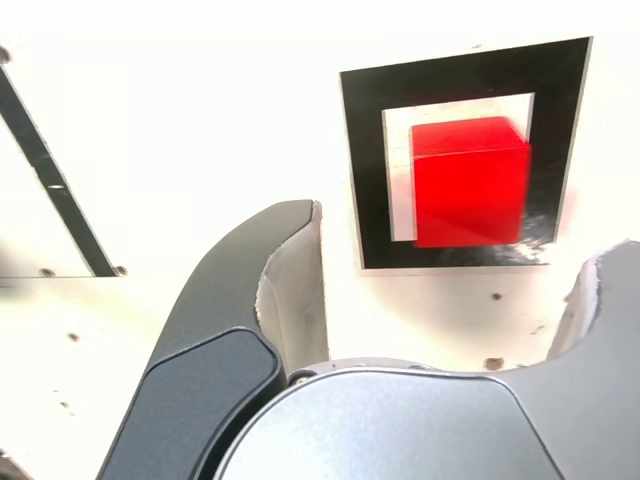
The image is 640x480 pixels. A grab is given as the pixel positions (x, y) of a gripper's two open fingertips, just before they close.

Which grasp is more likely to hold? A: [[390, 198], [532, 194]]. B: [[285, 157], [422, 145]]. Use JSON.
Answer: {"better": "A", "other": "finger_hits_object"}

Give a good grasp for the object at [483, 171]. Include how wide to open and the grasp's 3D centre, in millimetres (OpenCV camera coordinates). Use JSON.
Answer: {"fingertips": [[387, 178], [535, 166]], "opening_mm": 63, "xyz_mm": [63, -30, 174]}

